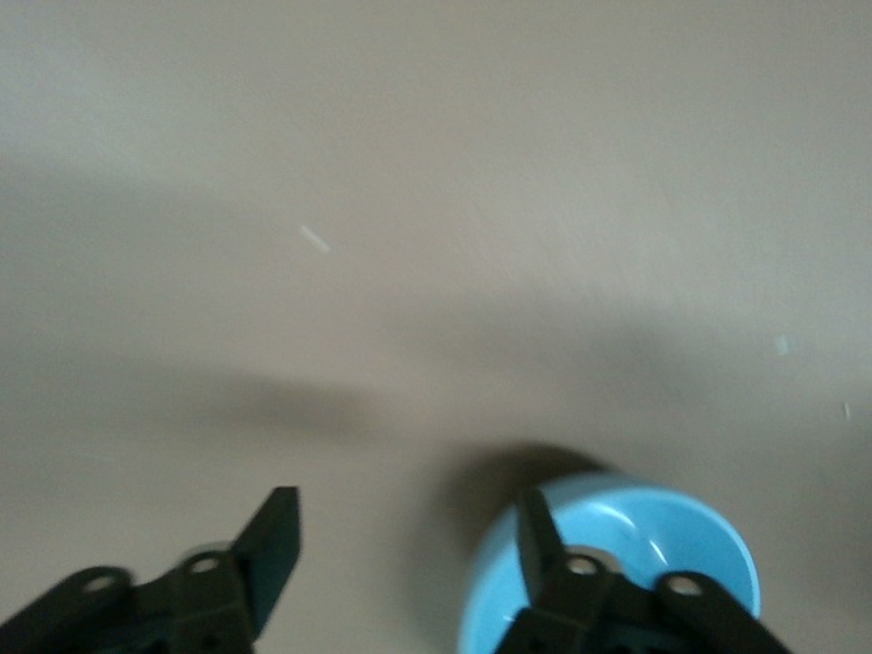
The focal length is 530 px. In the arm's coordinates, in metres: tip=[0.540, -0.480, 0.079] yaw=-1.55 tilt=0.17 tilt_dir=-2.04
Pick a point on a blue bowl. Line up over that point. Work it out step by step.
Blue bowl: at (658, 530)
Where the gripper would land: (390, 435)
Offset right in the image ≈ 0.121 m
Offset up in the image ≈ -0.046 m
Image right, in the arm's axes = (cos(yaw), sin(yaw)) = (cos(-1.55), sin(-1.55)) = (0.021, -1.000)
Image up, in the arm's axes = (-sin(yaw), cos(yaw)) = (1.000, 0.021)
Move = offset right × image right + offset up × image up = 0.121 × (0.021, -1.000) + (-0.046) × (1.000, 0.021) = (-0.043, -0.122) m
Target = tip + move = (0.540, -0.480) + (-0.043, -0.122) = (0.497, -0.602) m
Length of the move = √((-0.043)² + (-0.122)²) = 0.129 m
Lined up already (within 0.02 m)? 0.129 ≥ 0.02, so no
